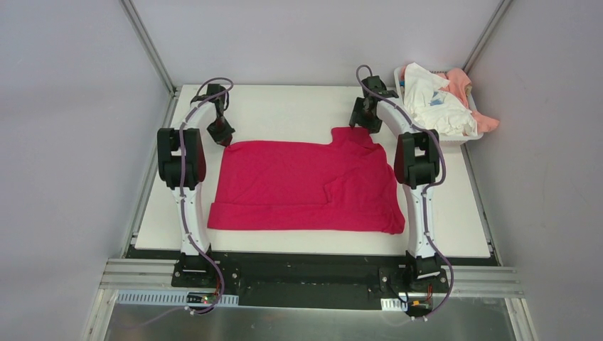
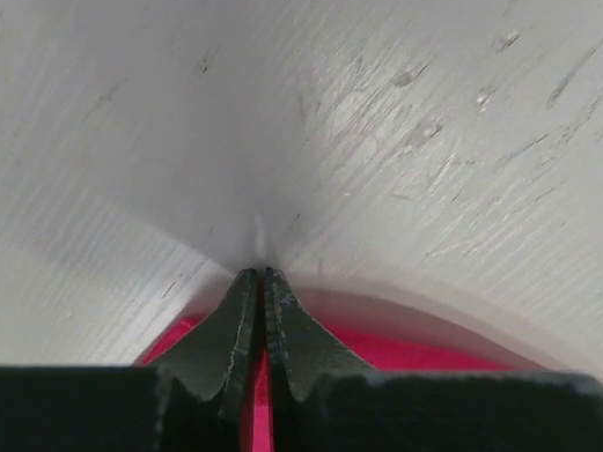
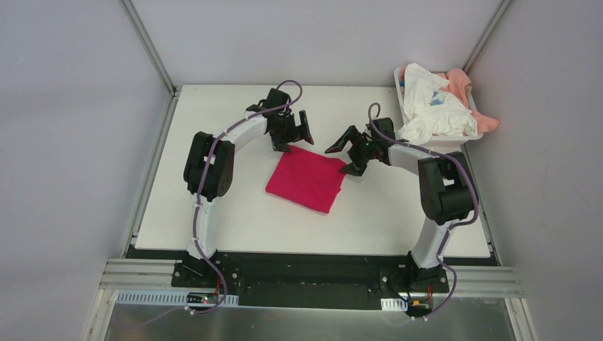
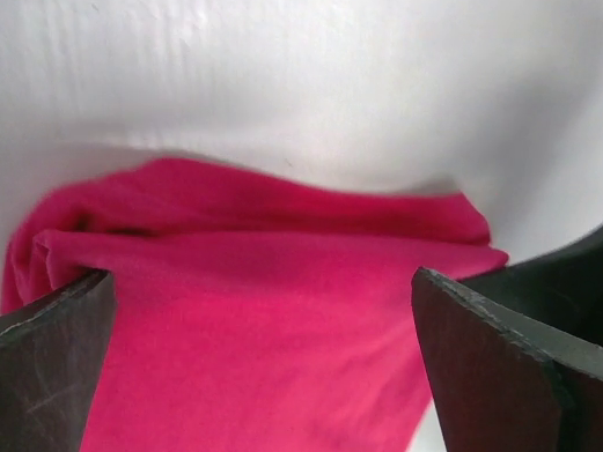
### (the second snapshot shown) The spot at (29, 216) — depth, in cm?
Approx. 14.3 centimetres.

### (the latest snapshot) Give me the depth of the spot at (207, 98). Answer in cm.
Approx. 16.4 centimetres.

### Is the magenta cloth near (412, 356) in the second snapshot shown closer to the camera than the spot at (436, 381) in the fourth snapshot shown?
No.

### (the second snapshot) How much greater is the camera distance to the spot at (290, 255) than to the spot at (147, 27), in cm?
Approx. 4.1 centimetres.

